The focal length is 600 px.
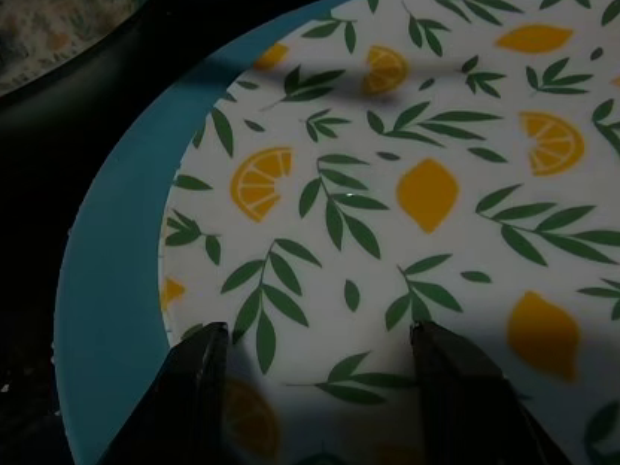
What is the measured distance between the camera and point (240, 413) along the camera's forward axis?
0.10 meters

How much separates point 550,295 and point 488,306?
0.040 ft

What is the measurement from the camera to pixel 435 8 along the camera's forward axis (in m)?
0.18

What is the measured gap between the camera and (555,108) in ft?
0.51

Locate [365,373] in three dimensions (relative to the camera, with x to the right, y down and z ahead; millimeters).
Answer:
(10, 26, 109)

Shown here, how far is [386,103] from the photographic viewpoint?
162 mm

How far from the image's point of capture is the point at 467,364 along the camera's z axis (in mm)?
89

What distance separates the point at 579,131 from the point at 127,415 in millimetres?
122

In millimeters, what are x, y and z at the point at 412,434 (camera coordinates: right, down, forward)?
(17, 34, 100)

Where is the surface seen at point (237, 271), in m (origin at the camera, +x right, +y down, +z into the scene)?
(-0.015, 0.008, 0.125)

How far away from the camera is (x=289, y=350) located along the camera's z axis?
0.370 feet

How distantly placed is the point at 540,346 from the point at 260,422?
5.3 cm

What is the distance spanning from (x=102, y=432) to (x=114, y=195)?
0.194 ft

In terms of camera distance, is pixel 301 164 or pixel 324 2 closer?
pixel 301 164

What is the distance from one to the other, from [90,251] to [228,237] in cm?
3.0

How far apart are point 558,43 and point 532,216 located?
0.221ft

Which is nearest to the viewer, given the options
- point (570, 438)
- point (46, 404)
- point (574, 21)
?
point (570, 438)

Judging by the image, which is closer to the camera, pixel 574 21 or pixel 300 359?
pixel 300 359

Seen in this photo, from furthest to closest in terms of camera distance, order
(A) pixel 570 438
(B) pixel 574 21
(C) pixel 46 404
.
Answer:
(B) pixel 574 21
(C) pixel 46 404
(A) pixel 570 438

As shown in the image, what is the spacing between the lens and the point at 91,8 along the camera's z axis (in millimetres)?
170

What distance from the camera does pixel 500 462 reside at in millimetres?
73

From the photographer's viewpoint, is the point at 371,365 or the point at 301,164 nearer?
the point at 371,365

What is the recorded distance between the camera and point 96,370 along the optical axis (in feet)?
0.36
